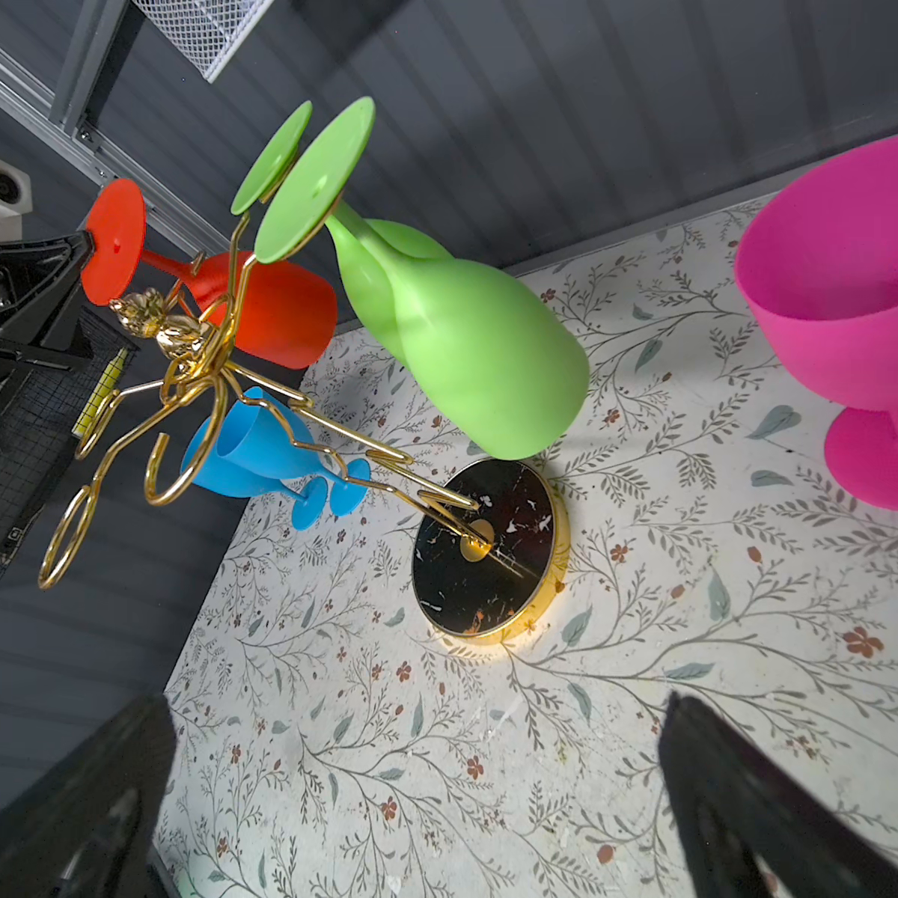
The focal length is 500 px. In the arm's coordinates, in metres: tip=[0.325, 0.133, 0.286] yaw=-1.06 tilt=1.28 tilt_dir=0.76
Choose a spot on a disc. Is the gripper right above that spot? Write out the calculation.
Disc: pixel (486, 596)
Going straight down, the gripper lands at: (761, 839)
Gap right in the picture ≈ -0.133 m
Gap up in the picture ≈ 0.154 m
Picture right, in the arm's axes = (cos(yaw), sin(yaw)) = (cos(-1.06), sin(-1.06)) = (0.489, -0.872)
Picture up, in the arm's axes = (-sin(yaw), cos(yaw)) = (0.872, 0.489)
Move = gap right * picture right + gap up * picture up = -0.133 * (0.489, -0.872) + 0.154 * (0.872, 0.489) = (0.069, 0.191) m
New position = tip + move = (0.325, 0.133) + (0.069, 0.191) = (0.394, 0.324) m
Length of the move = sqrt(0.069^2 + 0.191^2) = 0.203 m
Lined up (within 0.02 m)? 0.203 >= 0.02, so no
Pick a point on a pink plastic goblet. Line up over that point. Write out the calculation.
Pink plastic goblet: pixel (875, 269)
Going straight down, the gripper lands at: (761, 839)
Gap right in the picture ≈ 0.153 m
Gap up in the picture ≈ 0.183 m
Picture right, in the arm's axes = (cos(yaw), sin(yaw)) = (cos(-1.06), sin(-1.06)) = (0.489, -0.872)
Picture up, in the arm's axes = (-sin(yaw), cos(yaw)) = (0.872, 0.489)
Move = gap right * picture right + gap up * picture up = 0.153 * (0.489, -0.872) + 0.183 * (0.872, 0.489) = (0.234, -0.044) m
New position = tip + move = (0.325, 0.133) + (0.234, -0.044) = (0.559, 0.089) m
Length of the move = sqrt(0.234^2 + (-0.044)^2) = 0.238 m
Already lined up (within 0.02 m)? 0.238 >= 0.02, so no
